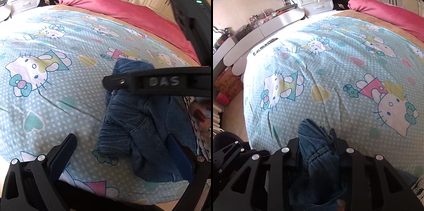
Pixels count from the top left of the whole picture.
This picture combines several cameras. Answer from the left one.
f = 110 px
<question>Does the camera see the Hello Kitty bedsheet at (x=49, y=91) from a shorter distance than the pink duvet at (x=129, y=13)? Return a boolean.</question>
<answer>true</answer>
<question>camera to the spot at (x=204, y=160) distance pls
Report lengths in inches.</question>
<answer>roughly 1.9 inches</answer>
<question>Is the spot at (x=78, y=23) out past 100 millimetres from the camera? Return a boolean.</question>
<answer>true</answer>
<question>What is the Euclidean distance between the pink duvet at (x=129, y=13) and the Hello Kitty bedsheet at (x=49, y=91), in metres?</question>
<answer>roughly 0.717 metres</answer>
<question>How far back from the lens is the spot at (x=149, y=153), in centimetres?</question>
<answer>roughly 9.7 centimetres</answer>
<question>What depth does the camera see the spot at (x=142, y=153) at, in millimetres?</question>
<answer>roughly 98 millimetres</answer>
